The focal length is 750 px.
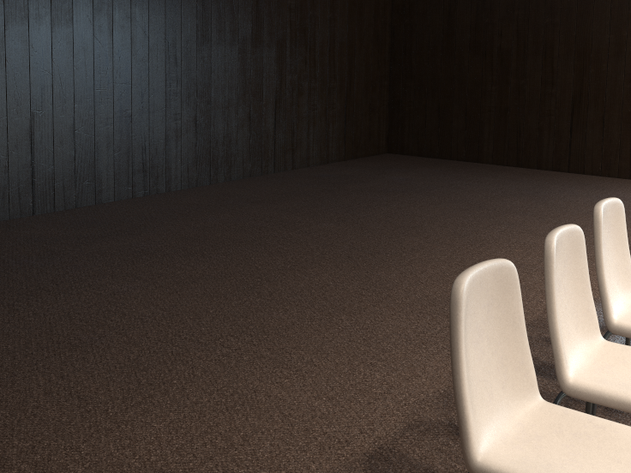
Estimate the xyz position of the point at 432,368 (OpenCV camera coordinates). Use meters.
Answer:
(0.55, 0.61, 3.62)

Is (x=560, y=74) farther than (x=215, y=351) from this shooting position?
Yes

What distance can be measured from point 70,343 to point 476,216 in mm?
4115

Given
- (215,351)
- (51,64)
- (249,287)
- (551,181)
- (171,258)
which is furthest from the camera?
(551,181)

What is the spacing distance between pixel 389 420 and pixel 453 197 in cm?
498

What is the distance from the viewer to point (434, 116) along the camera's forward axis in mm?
10672

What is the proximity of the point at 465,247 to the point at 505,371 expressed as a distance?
374 cm

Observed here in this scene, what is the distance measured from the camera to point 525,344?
219 centimetres

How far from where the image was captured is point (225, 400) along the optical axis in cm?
329

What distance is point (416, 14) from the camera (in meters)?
10.5

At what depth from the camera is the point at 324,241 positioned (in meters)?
5.95

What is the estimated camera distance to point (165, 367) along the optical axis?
3.62 m

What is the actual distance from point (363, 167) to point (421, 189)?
1.69 meters

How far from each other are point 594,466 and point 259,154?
733 cm

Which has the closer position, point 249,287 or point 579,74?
point 249,287

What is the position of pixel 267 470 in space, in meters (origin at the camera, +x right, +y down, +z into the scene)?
(-0.16, 0.81, 2.78)

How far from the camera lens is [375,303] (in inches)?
177

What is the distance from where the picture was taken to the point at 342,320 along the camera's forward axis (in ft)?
13.9

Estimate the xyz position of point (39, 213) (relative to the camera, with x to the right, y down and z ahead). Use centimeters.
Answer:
(-241, -21, 677)

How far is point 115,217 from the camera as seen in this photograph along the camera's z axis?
6.70 m

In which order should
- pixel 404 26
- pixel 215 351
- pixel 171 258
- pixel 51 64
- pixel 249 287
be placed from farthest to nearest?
1. pixel 404 26
2. pixel 51 64
3. pixel 171 258
4. pixel 249 287
5. pixel 215 351

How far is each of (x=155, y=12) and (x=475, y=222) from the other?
3.74 metres

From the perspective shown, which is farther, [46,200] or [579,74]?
[579,74]
